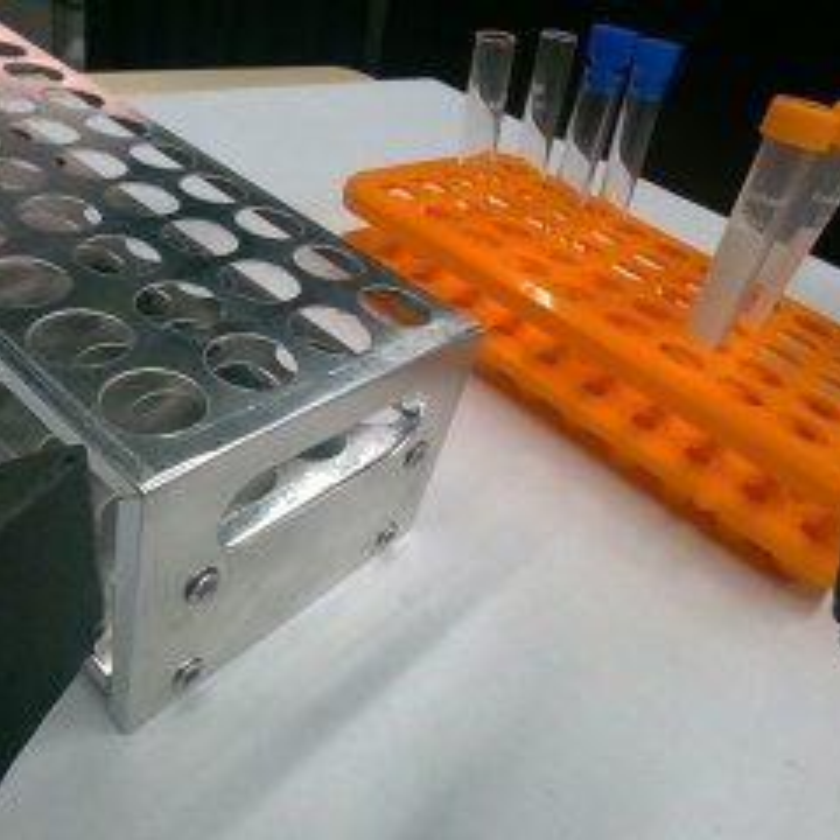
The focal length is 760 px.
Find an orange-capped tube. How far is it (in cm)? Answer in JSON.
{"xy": [799, 127], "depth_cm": 22.6}
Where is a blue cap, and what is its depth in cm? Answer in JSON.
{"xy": [652, 50], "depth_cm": 28.9}
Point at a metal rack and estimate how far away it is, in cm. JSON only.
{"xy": [50, 288], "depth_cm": 15.6}
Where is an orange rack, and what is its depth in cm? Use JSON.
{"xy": [747, 425], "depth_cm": 23.8}
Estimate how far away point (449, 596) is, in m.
0.216
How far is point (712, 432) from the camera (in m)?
0.244
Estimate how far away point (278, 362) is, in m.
0.156
